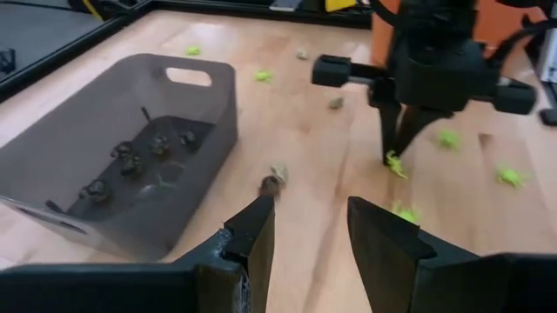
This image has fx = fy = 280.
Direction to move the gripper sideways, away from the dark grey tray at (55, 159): right.
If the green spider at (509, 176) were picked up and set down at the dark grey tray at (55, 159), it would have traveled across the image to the left.
